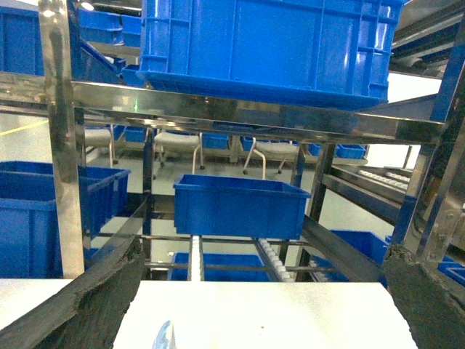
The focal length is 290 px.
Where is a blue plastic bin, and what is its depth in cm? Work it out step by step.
Location: (213, 205)
Edges: (175, 203), (303, 212)
Apparent size = sqrt((303 - 175)**2 + (212 - 203)**2) = 128 px
Physical size ~ 44.8 cm
Distance from the camera = focal length * physical size / apparent size = 290 * 44.8 / 128 = 101.5 cm
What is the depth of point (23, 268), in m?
0.58
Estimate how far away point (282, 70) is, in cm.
45.5
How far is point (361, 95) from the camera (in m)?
0.47
